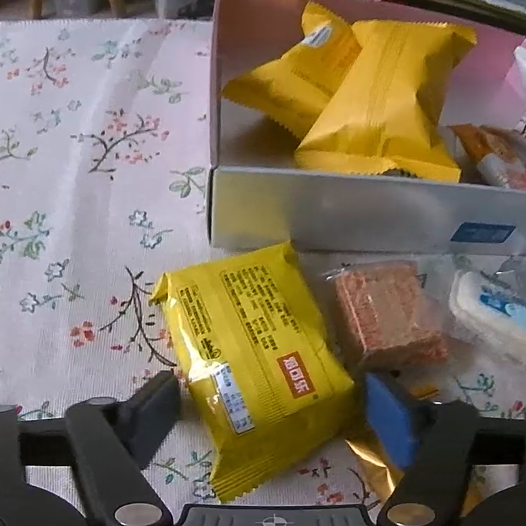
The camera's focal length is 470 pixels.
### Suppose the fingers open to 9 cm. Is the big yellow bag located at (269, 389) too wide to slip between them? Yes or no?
no

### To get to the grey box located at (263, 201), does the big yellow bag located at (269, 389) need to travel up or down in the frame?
up

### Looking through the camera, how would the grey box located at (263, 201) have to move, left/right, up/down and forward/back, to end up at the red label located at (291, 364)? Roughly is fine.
right 1 cm, down 6 cm, back 3 cm

